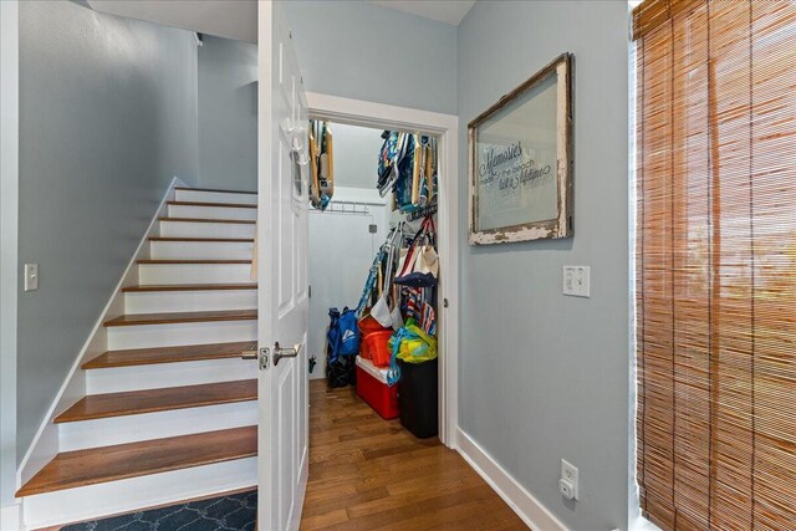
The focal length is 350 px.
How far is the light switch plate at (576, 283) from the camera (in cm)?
129.1
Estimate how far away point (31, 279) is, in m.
1.52
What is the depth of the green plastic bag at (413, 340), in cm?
231.8
